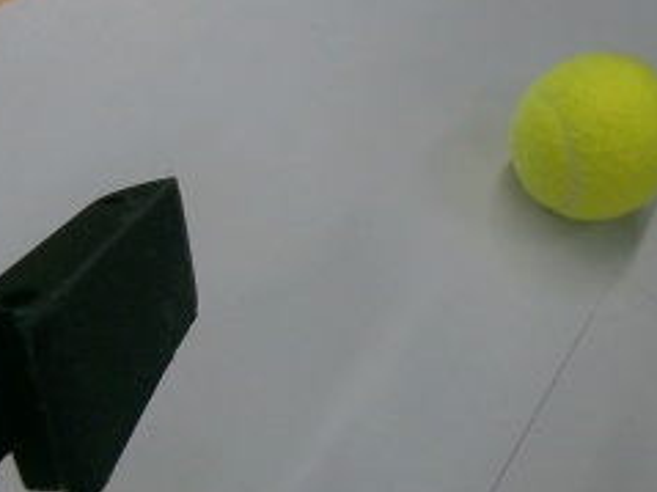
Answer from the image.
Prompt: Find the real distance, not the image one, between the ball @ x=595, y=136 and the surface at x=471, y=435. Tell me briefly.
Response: Best guess: 11.6 cm.

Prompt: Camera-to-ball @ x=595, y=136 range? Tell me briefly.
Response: 20.6 cm from the camera.

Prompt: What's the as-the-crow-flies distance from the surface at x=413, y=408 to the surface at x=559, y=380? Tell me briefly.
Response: I get 5.7 cm.

